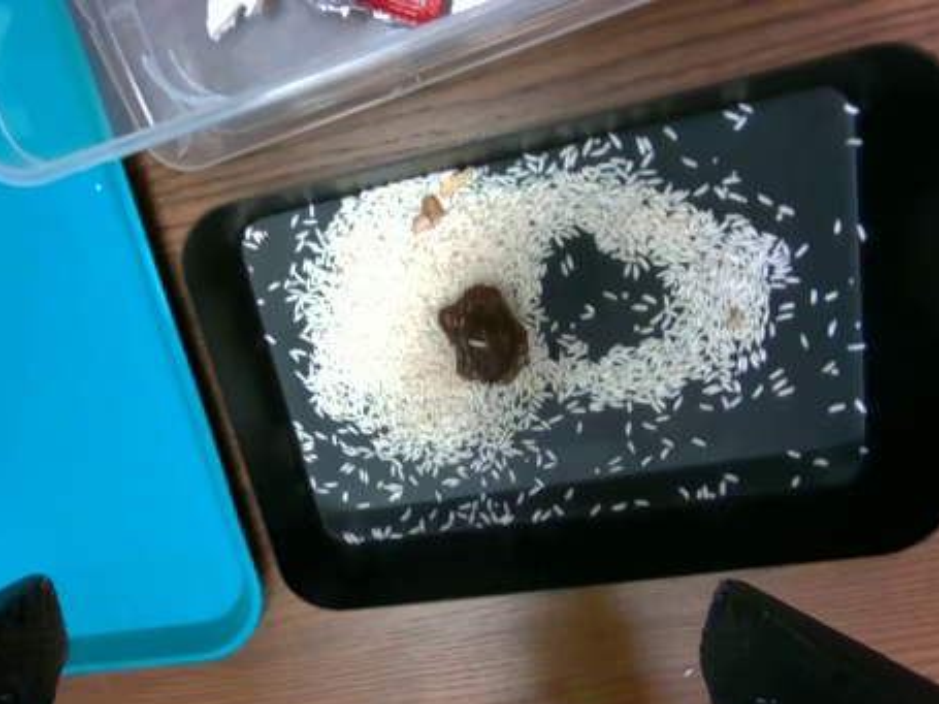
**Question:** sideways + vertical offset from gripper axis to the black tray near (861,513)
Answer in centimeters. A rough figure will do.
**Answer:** You'd move 21 centimeters to the right and 10 centimeters down.

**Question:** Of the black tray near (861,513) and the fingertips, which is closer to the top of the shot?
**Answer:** The black tray near (861,513) is closer to the top edge than the fingertips.

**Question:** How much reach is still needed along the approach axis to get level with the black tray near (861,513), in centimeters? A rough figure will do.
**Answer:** Estimated 16 centimeters.

